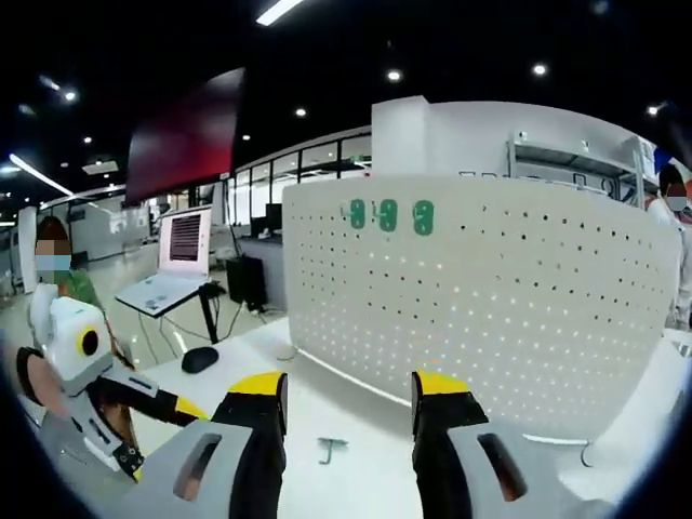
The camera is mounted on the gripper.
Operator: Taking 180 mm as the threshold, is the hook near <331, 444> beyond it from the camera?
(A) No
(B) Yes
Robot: B
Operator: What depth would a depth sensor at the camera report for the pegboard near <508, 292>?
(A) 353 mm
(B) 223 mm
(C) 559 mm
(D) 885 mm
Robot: B
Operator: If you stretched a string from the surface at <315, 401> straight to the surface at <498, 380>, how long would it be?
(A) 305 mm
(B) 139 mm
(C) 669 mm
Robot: A
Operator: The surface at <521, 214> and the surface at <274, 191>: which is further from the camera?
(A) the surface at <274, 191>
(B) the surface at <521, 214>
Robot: A
